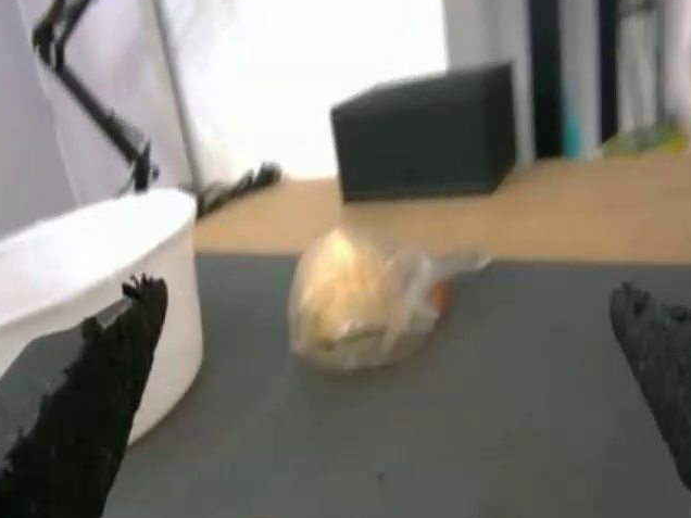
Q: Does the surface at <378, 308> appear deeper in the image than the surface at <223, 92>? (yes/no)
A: no
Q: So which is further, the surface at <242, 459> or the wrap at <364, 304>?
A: the wrap at <364, 304>
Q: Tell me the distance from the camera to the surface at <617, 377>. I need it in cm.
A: 28.6 cm
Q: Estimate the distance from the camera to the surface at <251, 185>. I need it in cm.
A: 89.4 cm
